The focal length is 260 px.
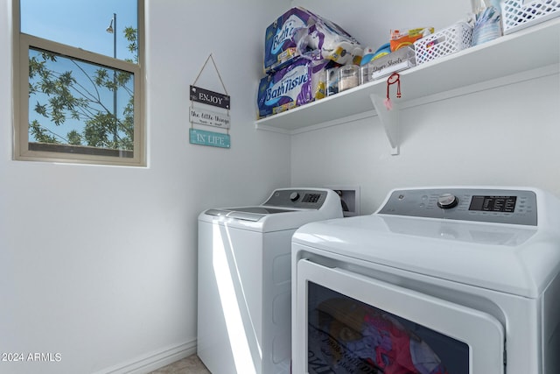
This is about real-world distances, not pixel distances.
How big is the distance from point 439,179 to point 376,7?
1187 millimetres

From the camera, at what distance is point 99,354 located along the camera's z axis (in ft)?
4.54

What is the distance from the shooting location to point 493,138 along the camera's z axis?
4.15ft

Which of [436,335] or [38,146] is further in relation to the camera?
[38,146]

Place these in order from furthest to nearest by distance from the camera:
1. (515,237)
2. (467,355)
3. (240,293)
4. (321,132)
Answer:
(321,132) > (240,293) > (515,237) > (467,355)

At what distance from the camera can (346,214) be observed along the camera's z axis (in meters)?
1.83

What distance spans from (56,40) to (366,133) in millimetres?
1815

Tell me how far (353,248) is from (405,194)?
0.63m

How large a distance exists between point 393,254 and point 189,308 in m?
1.47

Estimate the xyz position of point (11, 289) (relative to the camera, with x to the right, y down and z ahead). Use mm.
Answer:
(-1208, 461, 1183)

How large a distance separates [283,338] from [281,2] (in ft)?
8.28

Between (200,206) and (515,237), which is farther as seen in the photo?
(200,206)

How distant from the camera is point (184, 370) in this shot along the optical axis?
1.54 meters

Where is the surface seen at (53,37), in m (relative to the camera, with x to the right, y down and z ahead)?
(-1.16, -0.77, 1.35)

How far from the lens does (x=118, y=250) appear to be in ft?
4.74

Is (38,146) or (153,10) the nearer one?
(38,146)

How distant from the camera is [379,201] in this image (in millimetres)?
1676

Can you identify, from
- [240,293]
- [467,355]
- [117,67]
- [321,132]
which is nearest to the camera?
[467,355]

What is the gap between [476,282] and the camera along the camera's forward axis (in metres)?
0.53

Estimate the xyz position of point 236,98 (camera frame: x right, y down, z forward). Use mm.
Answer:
(-322, -658, 1953)

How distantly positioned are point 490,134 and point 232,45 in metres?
1.72

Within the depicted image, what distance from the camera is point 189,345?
167cm

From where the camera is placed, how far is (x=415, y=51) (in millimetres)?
1175
